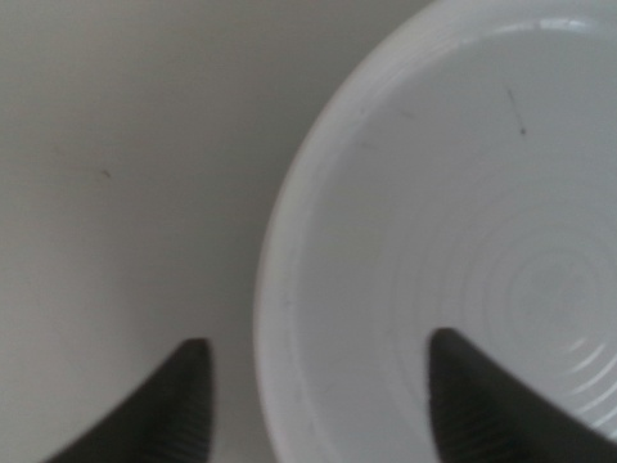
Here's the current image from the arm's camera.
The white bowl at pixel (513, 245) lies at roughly 0.173 meters from the camera.
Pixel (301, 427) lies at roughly 0.157 meters from the camera.
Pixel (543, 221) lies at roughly 0.175 meters from the camera.
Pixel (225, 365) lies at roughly 0.160 meters from the camera.
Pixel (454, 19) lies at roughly 0.166 meters from the camera.
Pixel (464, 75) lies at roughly 0.168 meters from the camera.
